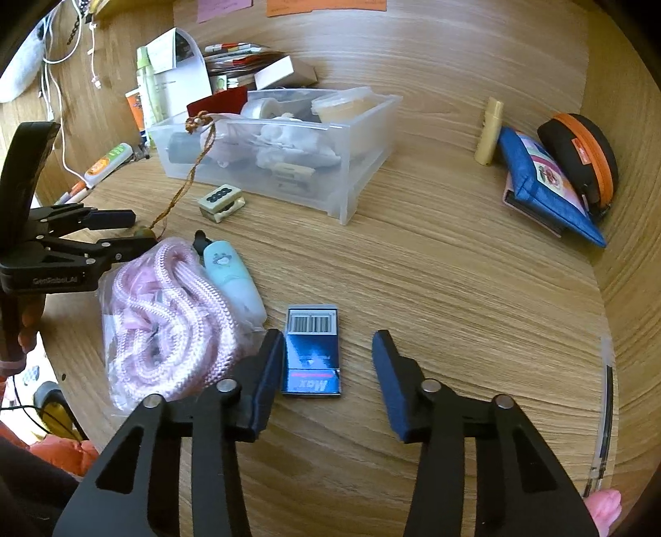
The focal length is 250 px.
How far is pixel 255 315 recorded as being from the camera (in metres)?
0.13

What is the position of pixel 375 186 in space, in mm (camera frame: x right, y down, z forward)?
(47, -84, 232)

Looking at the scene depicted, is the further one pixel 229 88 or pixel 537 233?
pixel 229 88

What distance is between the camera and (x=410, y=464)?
0.284 ft

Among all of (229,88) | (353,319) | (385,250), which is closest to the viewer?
(353,319)

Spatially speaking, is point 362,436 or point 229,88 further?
point 229,88

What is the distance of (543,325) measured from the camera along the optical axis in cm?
12.8

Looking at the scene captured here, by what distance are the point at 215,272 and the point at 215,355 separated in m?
0.06

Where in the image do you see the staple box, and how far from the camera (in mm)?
(312, 351), 119 mm

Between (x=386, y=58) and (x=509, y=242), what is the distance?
0.32 metres

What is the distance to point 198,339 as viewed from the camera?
0.323 ft

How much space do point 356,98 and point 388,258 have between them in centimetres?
15.9

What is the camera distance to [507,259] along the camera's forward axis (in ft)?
0.56

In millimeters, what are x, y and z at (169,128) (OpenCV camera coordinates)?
(-162, -151, 195)

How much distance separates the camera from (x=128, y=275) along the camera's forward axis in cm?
12.6

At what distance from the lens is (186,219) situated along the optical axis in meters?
0.20

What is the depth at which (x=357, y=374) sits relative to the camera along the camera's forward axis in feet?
0.39

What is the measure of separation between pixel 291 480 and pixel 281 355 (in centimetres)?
5.9
